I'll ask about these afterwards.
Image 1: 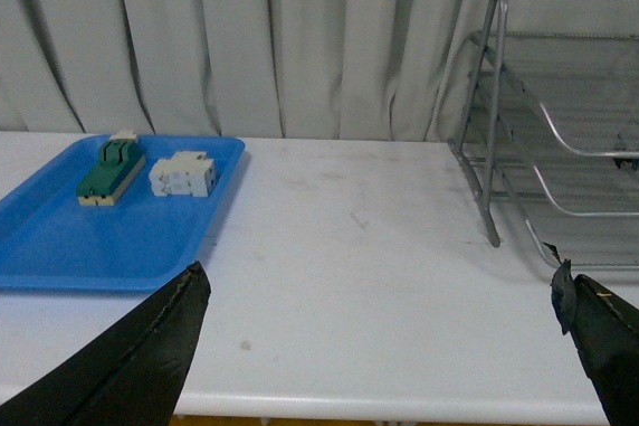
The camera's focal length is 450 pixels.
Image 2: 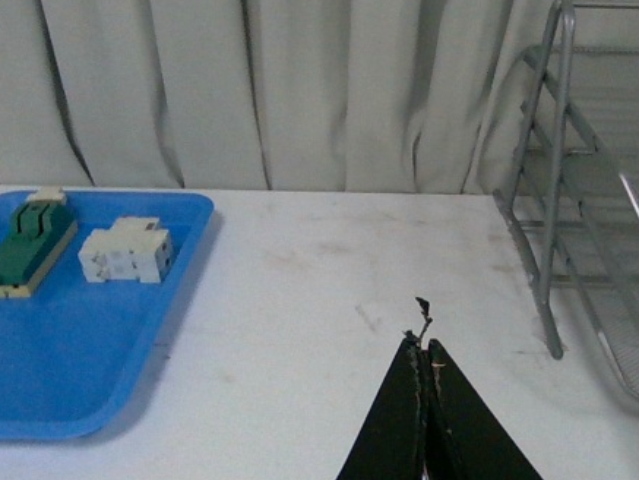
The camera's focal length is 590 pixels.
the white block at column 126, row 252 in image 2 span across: 9.0cm.
